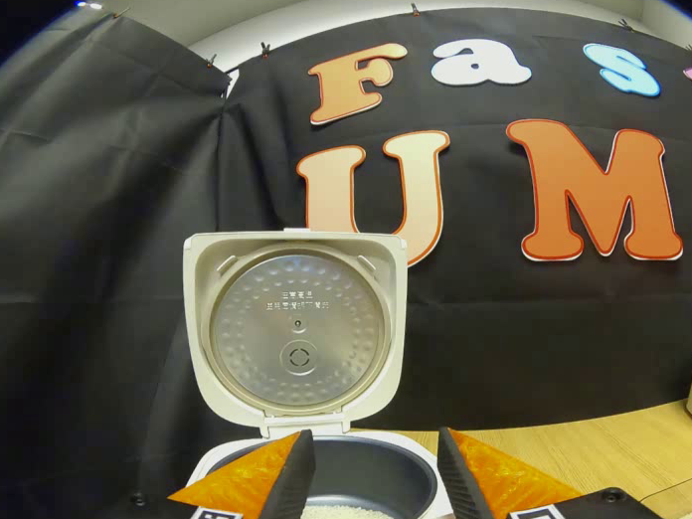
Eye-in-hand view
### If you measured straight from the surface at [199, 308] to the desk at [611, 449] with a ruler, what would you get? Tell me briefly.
Close to 24.9 inches.

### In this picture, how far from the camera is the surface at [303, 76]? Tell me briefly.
Around 33.5 inches.

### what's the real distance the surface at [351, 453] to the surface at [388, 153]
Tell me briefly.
About 23.6 inches apart.

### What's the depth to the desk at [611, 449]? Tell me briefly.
Roughly 11.0 inches.

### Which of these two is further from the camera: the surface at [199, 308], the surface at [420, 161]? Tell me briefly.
The farther one is the surface at [420, 161].

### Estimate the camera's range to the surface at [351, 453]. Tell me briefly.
10.5 inches from the camera.

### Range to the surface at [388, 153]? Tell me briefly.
The camera is 24.6 inches from the surface at [388, 153].

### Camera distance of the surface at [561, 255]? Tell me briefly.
Its depth is about 18.5 inches.

